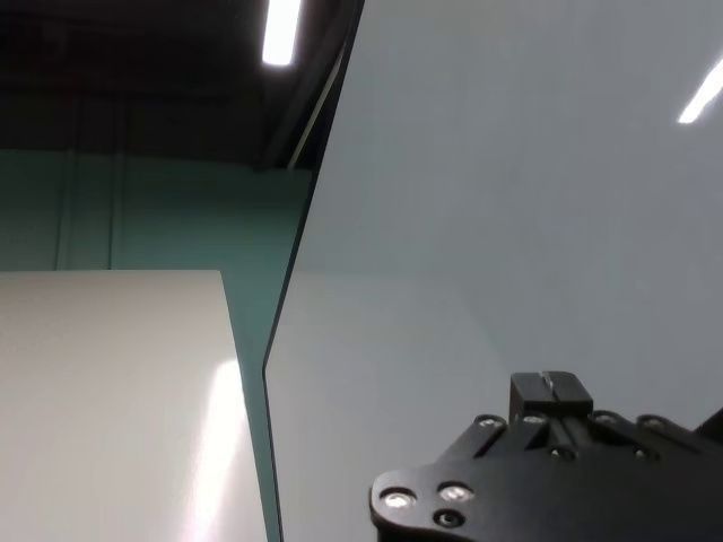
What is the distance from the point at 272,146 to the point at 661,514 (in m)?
2.364

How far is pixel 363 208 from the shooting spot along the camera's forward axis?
1.862 ft

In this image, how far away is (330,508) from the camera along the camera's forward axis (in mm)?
648

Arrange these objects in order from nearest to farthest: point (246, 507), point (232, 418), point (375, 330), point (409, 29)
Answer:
point (409, 29), point (375, 330), point (246, 507), point (232, 418)

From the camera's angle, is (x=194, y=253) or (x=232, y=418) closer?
(x=232, y=418)

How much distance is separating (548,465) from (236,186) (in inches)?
92.07

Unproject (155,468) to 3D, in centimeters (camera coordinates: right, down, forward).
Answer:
(-44.1, 38.3, 140.4)

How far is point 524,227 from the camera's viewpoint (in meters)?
0.326

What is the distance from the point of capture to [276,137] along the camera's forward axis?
2344 mm

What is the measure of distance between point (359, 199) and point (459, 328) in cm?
21.6

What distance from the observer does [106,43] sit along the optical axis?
2.477 meters

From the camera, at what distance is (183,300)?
1.866 meters

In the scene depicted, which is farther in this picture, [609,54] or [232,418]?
[232,418]

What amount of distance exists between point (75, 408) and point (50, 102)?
129.6 cm

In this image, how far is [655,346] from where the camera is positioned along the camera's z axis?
244 millimetres

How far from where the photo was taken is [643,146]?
0.820ft

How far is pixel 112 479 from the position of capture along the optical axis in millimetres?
1368

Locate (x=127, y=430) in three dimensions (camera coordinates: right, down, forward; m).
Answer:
(-0.523, 0.323, 1.474)

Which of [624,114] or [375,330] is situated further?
[375,330]

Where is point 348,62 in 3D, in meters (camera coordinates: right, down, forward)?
(-0.021, -0.196, 0.619)

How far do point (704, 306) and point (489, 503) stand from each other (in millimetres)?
149

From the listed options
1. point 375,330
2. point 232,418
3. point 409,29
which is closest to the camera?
point 409,29

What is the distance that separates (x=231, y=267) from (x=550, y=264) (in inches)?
73.27
